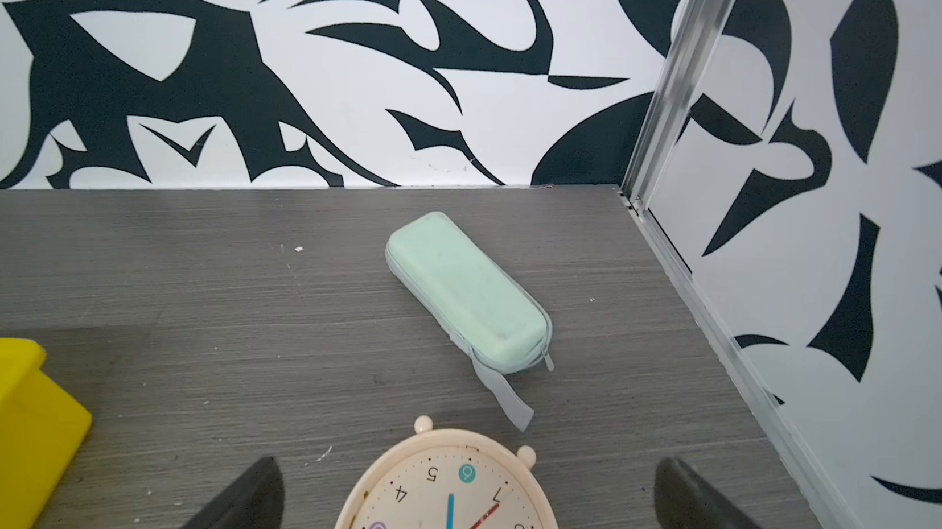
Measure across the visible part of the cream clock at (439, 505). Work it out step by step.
Actual size ≈ 11.0 cm
Opposite edges: (344, 505), (549, 505)
Size in the image = 549 − 344 = 205 px
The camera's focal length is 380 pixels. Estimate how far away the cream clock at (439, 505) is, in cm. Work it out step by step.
Depth = focal length × actual size ÷ size in the image = 380 × 11.0 ÷ 205 = 20.4 cm
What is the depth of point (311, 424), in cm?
27.6
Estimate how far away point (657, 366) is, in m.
0.332
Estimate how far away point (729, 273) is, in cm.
41.4
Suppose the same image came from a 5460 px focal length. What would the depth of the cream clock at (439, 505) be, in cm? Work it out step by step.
Depth = focal length × actual size ÷ size in the image = 5460 × 11.0 ÷ 205 = 293.0 cm
